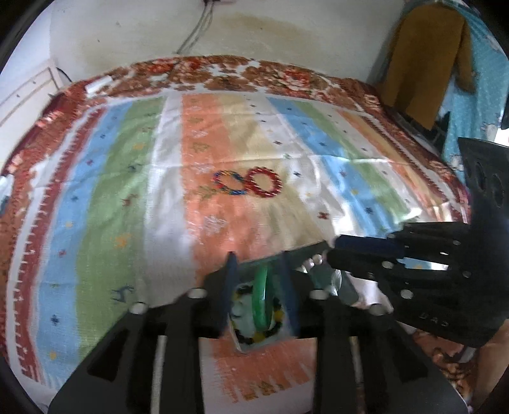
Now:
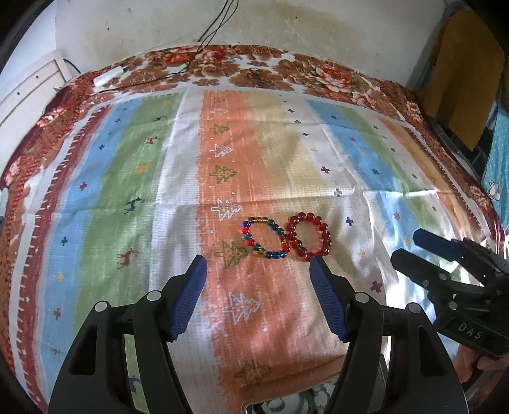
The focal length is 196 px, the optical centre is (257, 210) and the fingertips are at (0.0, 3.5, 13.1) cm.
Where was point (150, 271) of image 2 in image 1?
[147, 206]
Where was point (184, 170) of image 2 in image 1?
[170, 146]
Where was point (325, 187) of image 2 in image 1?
[276, 153]
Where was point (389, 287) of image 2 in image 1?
[335, 217]
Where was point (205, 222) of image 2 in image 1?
[187, 175]
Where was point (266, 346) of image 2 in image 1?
[232, 250]
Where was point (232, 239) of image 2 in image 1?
[206, 184]
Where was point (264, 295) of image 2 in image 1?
[230, 217]
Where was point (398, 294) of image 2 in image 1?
[345, 224]
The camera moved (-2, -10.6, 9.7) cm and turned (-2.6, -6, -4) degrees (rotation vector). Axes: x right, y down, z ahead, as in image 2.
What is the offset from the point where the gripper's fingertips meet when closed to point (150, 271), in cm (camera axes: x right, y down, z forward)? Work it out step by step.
Match in image 1: (147, 206)
Lens distortion: too large to triangulate
Estimated depth ≈ 20.4 cm
Right of the camera ≈ -13.0 cm
Down from the camera ≈ 7.4 cm
From the fingertips = (right, down, depth) - fingertips = (-13.0, 7.4, 20.4) - (0.0, 3.5, 13.1) = (-13.0, 3.9, 7.3) cm
Between the fingers? no
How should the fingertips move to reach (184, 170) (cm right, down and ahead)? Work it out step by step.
Match in image 1: (170, 146)
Lens distortion: too large to triangulate
Estimated depth ≈ 30.6 cm
Right of the camera ≈ -12.3 cm
Down from the camera ≈ -6.7 cm
From the fingertips = (right, down, depth) - fingertips = (-12.3, -6.7, 30.6) - (0.0, 3.5, 13.1) = (-12.3, -10.2, 17.5) cm
Between the fingers? no
